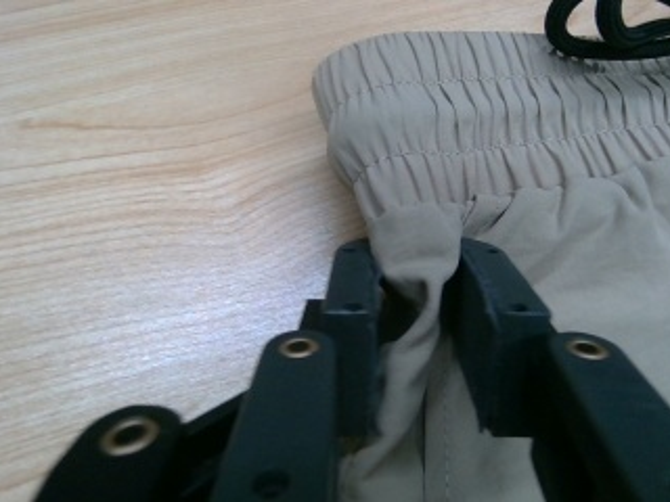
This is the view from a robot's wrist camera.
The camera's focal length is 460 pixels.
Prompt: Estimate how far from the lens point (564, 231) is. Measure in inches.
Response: 4.3 in from the camera.

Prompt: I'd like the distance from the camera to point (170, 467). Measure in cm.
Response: 5.7 cm, roughly.

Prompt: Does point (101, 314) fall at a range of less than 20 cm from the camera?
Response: yes

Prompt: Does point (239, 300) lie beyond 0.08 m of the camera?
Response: yes

